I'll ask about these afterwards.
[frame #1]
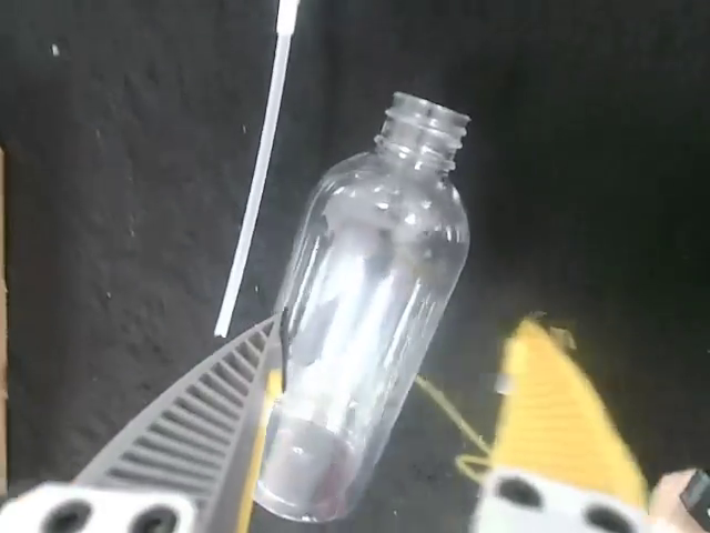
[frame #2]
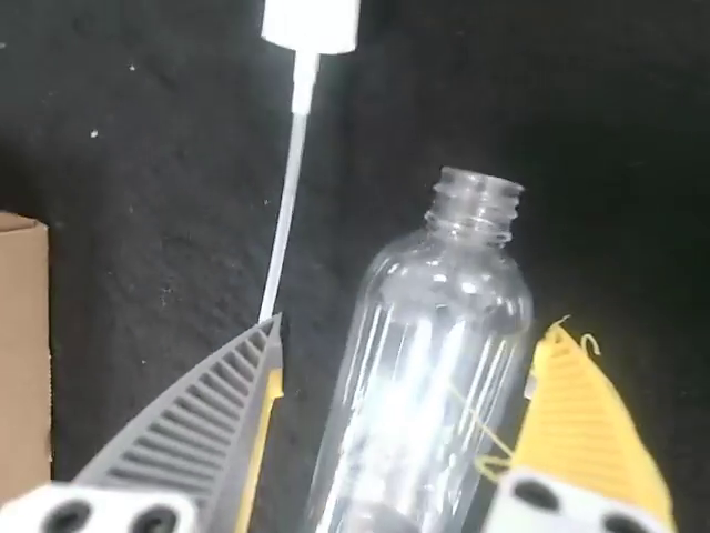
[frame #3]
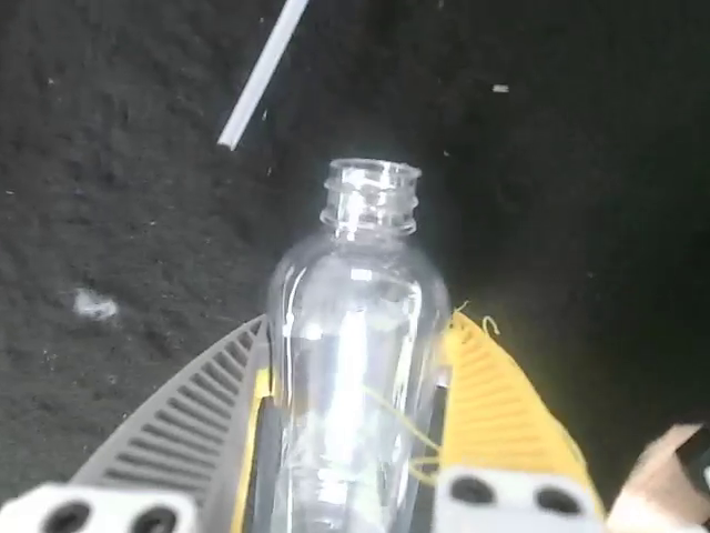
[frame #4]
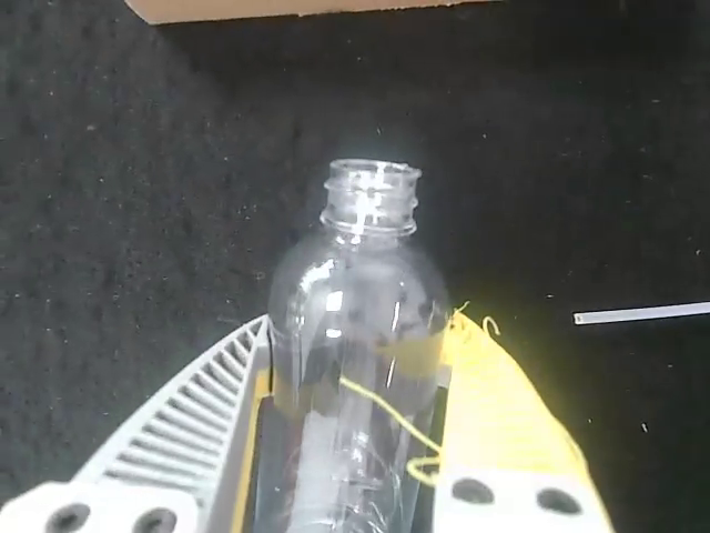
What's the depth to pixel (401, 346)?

~109mm

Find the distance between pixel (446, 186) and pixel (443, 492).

~118mm

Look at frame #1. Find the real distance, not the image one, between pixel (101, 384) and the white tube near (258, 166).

~113mm

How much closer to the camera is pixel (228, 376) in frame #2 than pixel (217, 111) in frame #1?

58mm

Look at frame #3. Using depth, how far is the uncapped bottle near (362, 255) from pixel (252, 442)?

~45mm

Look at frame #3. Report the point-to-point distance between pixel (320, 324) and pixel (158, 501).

~49mm

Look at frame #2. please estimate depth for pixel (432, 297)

~107mm

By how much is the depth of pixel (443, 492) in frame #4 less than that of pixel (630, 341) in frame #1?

68mm

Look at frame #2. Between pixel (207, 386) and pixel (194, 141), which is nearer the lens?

pixel (207, 386)

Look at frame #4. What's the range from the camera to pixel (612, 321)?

~172mm

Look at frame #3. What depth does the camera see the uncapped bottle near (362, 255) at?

~114mm

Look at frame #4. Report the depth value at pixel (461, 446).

~89mm

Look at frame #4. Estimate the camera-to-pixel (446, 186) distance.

~174mm

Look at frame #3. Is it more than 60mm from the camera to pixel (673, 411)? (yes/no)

yes

